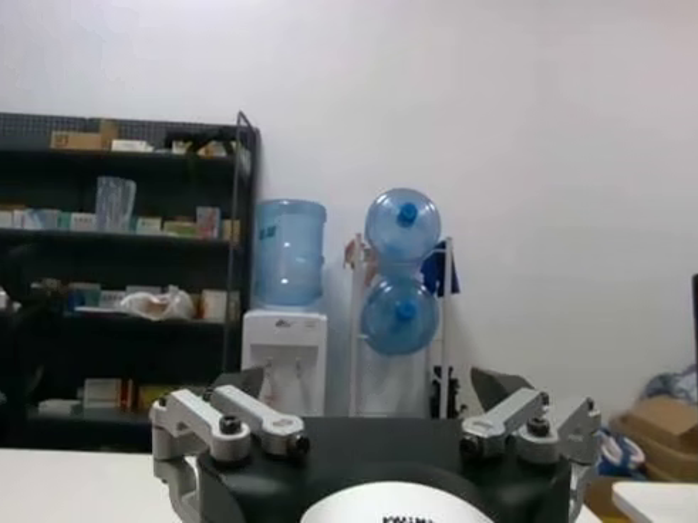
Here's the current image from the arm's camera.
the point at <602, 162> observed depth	207.8 cm
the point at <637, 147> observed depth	208.3 cm
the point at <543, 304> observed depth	206.4 cm
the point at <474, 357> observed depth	205.2 cm
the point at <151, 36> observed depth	203.9 cm
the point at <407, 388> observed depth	202.6 cm
